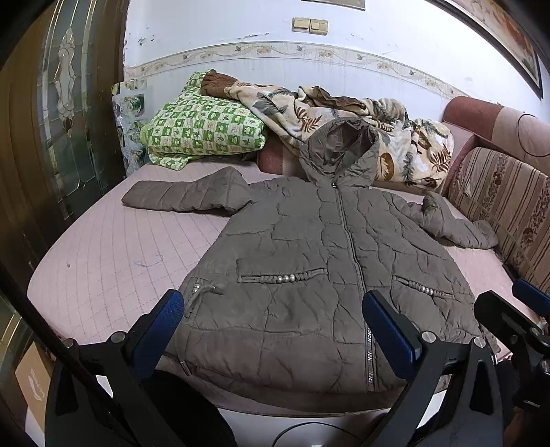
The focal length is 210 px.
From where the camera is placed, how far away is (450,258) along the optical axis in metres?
0.341

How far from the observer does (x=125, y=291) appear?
275mm

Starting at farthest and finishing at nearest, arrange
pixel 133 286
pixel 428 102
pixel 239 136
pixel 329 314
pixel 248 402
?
pixel 428 102 > pixel 239 136 > pixel 133 286 > pixel 329 314 > pixel 248 402

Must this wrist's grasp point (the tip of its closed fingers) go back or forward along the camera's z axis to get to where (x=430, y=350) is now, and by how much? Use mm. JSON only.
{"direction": "back", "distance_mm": 78}

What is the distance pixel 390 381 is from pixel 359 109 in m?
0.888

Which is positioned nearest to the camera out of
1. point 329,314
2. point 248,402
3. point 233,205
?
point 248,402

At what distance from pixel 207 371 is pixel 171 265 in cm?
20.2

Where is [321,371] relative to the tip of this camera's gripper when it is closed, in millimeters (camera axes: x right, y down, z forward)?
(49, 110, 47)

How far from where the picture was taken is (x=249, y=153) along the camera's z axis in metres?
0.781

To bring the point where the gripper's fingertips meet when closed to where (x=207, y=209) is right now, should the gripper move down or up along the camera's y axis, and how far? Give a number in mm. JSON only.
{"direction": "up", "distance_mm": 83}

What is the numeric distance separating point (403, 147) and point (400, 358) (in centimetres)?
84.6

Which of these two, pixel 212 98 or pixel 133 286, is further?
pixel 212 98

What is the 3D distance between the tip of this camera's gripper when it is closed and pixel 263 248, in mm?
221

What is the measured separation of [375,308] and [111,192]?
789 millimetres

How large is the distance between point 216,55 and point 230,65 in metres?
0.104

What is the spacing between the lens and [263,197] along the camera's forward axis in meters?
0.509

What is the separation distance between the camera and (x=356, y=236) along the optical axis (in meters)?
0.402

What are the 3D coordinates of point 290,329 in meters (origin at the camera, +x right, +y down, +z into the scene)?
(0.019, 0.116, 0.227)

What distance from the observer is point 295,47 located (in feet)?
2.399

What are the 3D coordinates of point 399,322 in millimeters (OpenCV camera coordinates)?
(54, 40, 73)

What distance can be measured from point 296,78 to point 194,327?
1054 millimetres

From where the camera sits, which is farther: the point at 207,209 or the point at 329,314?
the point at 207,209

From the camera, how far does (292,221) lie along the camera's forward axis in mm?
425

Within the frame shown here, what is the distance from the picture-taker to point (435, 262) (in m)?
0.328

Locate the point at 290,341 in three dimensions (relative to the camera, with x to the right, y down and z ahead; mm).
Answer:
(18, 122, 209)

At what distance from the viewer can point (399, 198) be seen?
0.571 metres

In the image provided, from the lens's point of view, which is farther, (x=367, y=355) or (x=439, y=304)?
(x=439, y=304)
